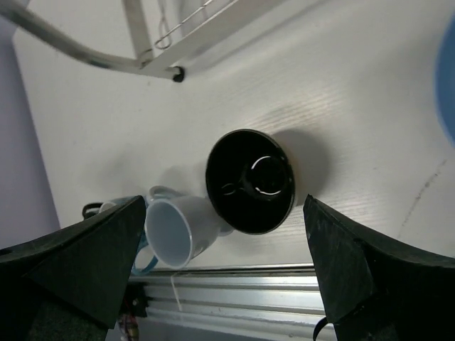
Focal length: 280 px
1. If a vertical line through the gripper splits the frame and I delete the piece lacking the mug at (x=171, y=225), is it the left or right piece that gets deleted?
right
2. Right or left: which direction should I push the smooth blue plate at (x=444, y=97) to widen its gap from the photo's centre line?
right
